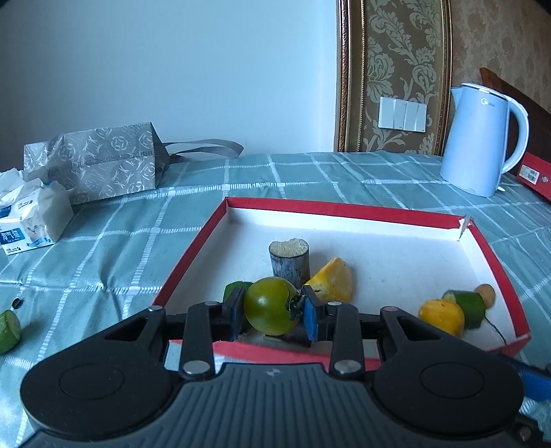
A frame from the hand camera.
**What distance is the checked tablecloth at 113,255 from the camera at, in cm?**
Approx. 26.8 centimeters.

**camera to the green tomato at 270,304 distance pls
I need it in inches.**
Approx. 5.1 inches.

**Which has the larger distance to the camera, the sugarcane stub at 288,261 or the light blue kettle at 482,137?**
The light blue kettle.

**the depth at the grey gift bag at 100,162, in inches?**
Approx. 14.6 inches.

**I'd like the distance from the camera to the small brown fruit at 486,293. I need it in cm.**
Approx. 17.7 centimeters.

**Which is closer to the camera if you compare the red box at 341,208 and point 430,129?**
The red box at 341,208.

